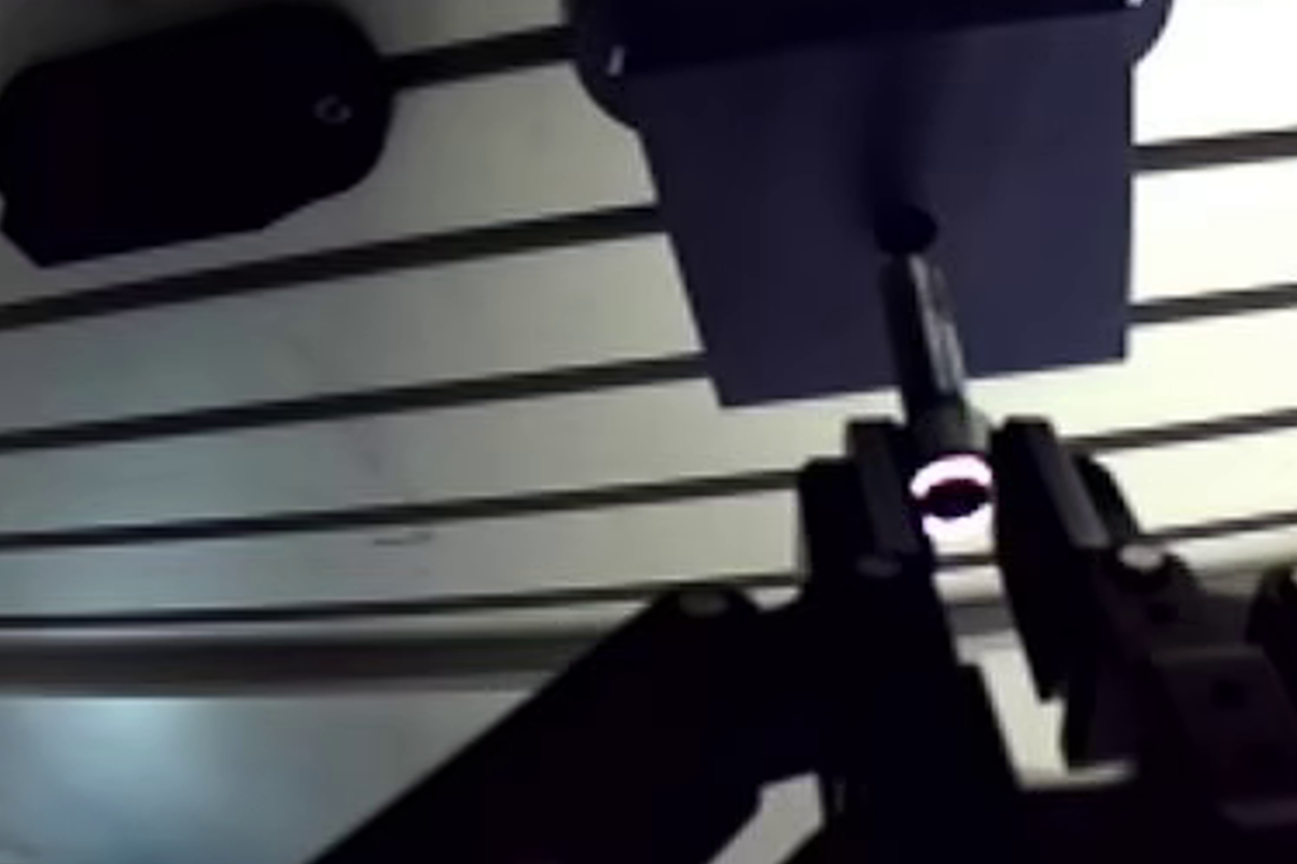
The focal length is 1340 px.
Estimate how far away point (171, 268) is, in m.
0.315
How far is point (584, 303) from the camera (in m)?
0.322
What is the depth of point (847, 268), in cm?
21.5
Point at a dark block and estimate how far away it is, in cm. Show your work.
Location: (847, 60)
Edges: (638, 137), (1130, 76)
Apparent span = sqrt((1130 - 638)^2 + (137 - 76)^2) = 496 px
Real span: about 7.3 cm
Depth = focal length * real span / apparent span = 1340 * 7.3 / 496 = 19.7 cm
